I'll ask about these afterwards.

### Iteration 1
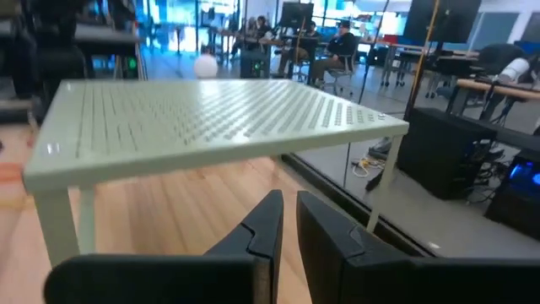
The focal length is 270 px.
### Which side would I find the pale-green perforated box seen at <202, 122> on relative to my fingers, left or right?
left


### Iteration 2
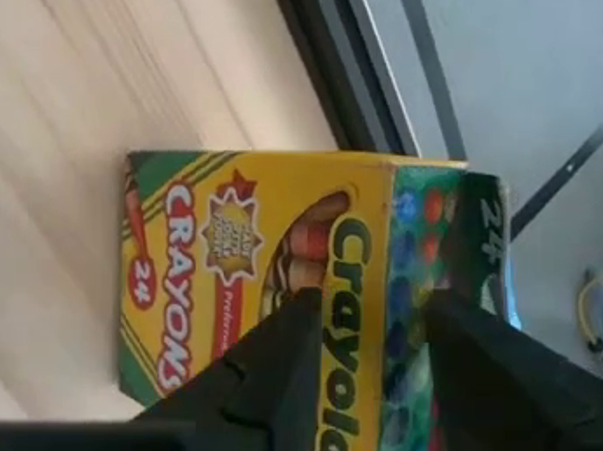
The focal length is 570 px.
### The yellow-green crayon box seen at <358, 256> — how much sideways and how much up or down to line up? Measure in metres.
left: 0.005 meters, then up: 0.014 meters


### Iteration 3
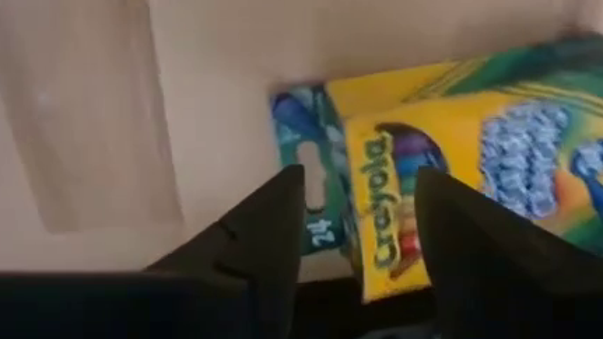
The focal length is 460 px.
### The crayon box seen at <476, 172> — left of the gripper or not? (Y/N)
N

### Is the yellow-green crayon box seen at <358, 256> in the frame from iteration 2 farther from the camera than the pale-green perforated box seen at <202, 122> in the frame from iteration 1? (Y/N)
N


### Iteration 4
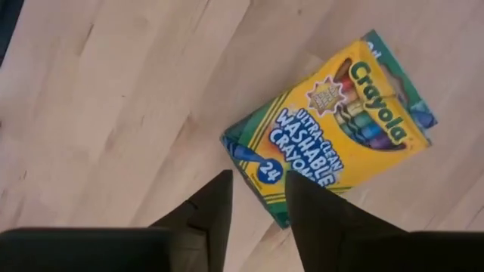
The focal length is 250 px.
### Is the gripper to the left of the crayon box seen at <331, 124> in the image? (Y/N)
Y

